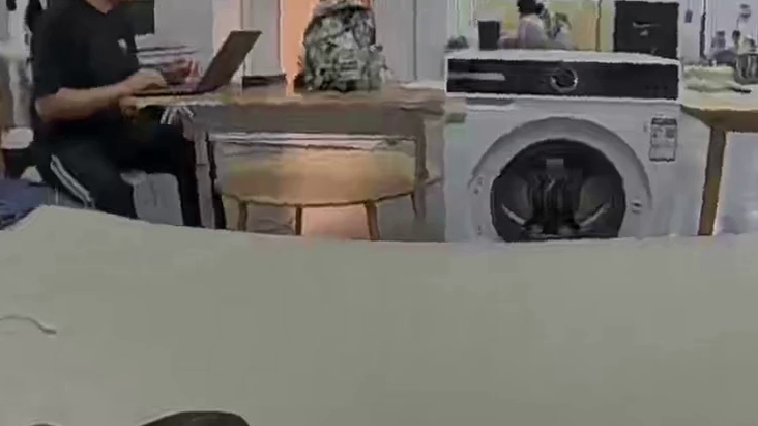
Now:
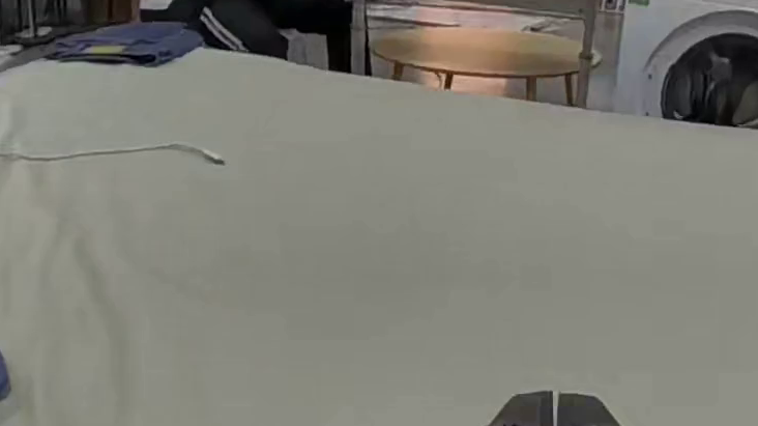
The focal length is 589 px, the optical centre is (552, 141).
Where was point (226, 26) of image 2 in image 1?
[73, 174]
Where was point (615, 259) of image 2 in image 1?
[388, 401]
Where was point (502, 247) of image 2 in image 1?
[287, 399]
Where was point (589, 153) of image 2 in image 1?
[386, 292]
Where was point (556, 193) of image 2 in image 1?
[345, 339]
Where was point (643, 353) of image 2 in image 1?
out of view
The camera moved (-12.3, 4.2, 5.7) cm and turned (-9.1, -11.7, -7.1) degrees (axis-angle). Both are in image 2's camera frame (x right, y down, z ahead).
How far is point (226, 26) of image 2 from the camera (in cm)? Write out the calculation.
In image 1: (73, 174)
Lens distortion: too large to triangulate
Depth by eye ≈ 147.2 cm
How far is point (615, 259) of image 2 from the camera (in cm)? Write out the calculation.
In image 1: (388, 401)
Lens distortion: too large to triangulate
Depth by eye ≈ 50.1 cm
